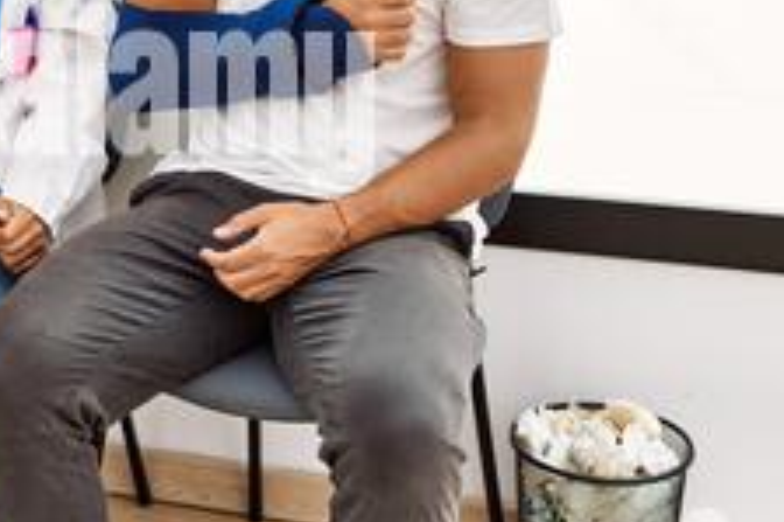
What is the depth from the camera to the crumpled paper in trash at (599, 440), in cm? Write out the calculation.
Opposite edges: (514, 435), (671, 435)
Real size across the view ~ 21.1 cm
Size in pixels = 671 - 514 = 157 px
Focal length ~ 1490 px
Distance from the camera = focal length * real size / size in pixels = 1490 * 21.1 / 157 = 200.2 cm
